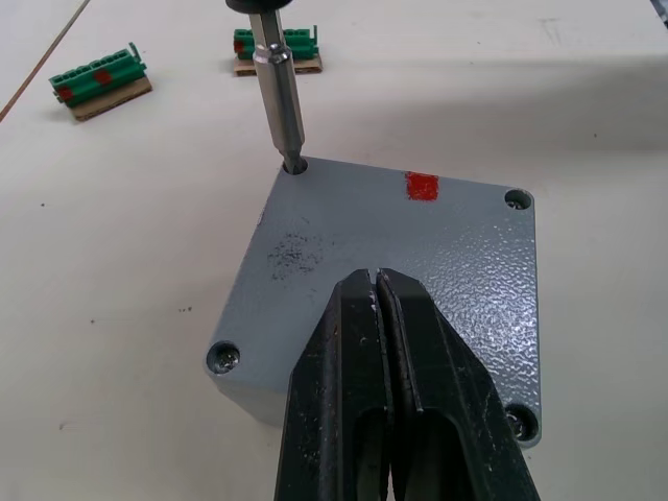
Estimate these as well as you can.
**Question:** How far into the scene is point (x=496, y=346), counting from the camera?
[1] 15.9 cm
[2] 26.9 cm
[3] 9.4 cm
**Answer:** 3

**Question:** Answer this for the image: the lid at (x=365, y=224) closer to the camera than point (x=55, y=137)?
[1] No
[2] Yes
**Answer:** 2

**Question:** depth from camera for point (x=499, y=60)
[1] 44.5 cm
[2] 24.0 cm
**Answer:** 2

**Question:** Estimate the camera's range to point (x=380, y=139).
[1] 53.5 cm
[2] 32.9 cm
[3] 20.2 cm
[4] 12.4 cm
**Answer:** 3

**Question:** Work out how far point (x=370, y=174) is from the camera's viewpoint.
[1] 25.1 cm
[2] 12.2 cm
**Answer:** 2

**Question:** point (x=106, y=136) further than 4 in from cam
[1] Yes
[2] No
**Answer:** 1

